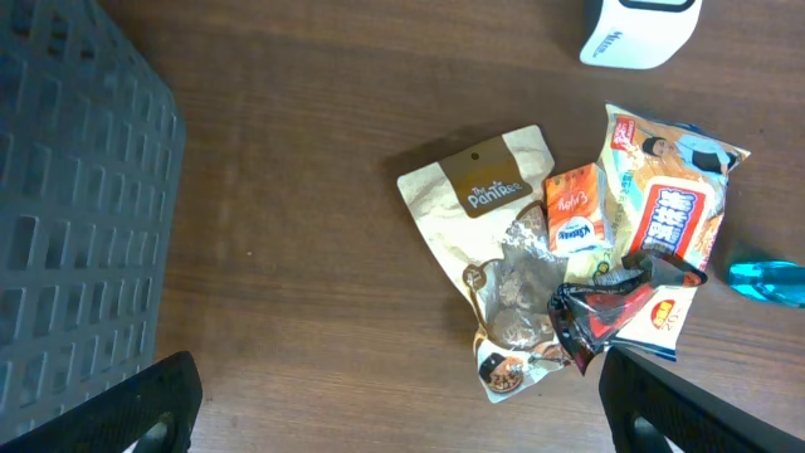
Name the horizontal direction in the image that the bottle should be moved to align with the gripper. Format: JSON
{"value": "left"}
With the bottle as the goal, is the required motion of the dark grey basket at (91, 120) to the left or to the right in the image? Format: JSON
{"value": "right"}
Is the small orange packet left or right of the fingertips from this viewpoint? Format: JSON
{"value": "right"}
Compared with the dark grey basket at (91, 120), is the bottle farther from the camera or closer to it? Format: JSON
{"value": "farther"}
